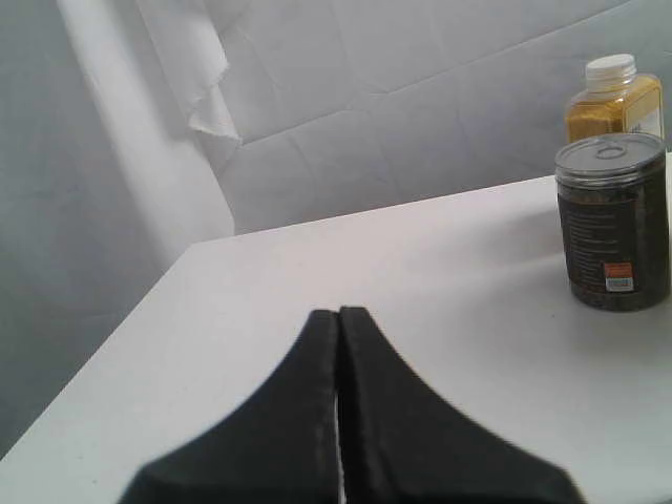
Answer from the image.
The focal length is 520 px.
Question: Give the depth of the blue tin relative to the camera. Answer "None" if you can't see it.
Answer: None

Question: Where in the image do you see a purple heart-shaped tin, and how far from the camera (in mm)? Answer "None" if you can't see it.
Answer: None

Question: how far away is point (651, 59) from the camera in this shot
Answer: Maybe 721 mm.

